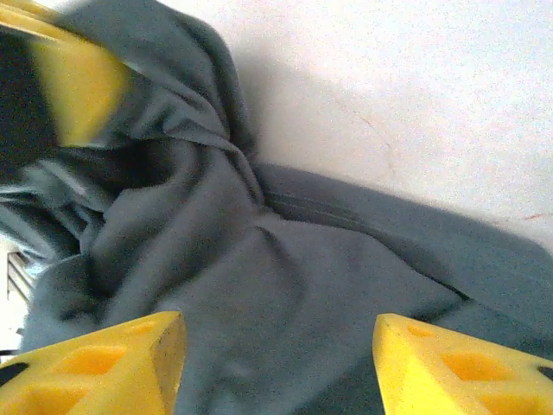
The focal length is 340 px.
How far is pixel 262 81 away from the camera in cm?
20.5

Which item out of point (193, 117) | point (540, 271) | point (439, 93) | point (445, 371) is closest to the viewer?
point (445, 371)

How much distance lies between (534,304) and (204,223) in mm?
141

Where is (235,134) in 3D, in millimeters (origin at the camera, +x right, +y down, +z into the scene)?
(-24, -44, 204)

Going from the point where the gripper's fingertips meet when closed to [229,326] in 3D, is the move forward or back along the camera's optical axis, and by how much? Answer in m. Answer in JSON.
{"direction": "forward", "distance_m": 0.057}

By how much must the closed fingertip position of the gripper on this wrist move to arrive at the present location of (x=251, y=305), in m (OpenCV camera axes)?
(-0.012, 0.012, 0.063)

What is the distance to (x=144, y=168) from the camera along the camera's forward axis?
0.183 m

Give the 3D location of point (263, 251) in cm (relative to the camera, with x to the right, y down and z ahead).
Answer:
(-0.6, 2.1, 16.7)

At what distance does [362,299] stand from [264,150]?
0.104m

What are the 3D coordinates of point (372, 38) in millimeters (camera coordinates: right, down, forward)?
(47, -80, 160)

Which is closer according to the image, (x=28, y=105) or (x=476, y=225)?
(x=28, y=105)

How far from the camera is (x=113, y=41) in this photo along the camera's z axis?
12.9 centimetres

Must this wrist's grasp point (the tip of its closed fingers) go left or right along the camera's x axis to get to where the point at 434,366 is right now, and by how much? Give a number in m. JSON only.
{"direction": "right", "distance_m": 0.029}

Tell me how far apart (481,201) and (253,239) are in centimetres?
10.2

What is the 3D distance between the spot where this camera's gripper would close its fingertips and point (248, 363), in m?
0.065

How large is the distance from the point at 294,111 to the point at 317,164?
3.4 cm

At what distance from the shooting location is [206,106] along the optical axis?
0.552 ft

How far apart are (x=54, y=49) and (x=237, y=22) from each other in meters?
0.142

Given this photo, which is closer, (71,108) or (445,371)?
(445,371)

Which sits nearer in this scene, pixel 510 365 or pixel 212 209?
pixel 510 365

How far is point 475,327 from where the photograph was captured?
13.3 centimetres

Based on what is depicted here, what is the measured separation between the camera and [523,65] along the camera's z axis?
125 mm

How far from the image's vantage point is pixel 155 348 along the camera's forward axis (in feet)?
0.242

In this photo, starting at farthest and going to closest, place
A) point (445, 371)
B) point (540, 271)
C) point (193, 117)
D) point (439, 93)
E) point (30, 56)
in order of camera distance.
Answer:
point (193, 117) → point (439, 93) → point (540, 271) → point (30, 56) → point (445, 371)

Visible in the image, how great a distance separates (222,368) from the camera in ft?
0.477

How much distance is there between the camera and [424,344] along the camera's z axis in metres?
0.073

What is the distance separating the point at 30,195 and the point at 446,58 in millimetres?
202
